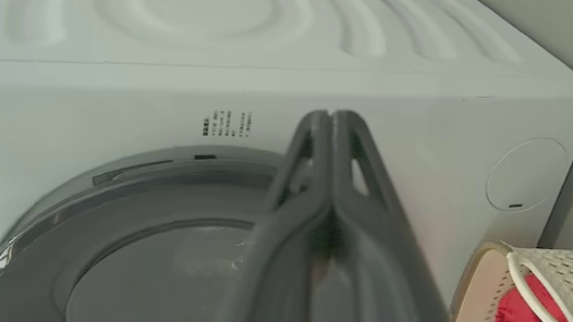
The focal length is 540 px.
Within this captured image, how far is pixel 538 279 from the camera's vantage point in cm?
50.8

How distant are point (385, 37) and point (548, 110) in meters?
0.181

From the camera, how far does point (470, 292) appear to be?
0.662 metres

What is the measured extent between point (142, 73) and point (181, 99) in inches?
1.56

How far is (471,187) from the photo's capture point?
587mm

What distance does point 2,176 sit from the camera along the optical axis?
0.478m

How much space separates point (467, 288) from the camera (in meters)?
0.664

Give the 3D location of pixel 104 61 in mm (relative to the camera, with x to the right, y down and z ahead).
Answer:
(-155, -85, 454)

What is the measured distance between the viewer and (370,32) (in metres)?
0.555

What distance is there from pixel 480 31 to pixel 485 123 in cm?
13.7

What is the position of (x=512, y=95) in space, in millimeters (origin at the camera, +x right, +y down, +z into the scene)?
(221, -64, 514)

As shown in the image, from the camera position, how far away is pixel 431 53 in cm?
54.0

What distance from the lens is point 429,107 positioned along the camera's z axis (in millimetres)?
506

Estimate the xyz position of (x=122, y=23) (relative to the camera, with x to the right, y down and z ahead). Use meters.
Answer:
(-0.152, -0.128, 0.491)

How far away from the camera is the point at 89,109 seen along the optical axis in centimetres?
44.8

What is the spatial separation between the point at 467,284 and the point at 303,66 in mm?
360
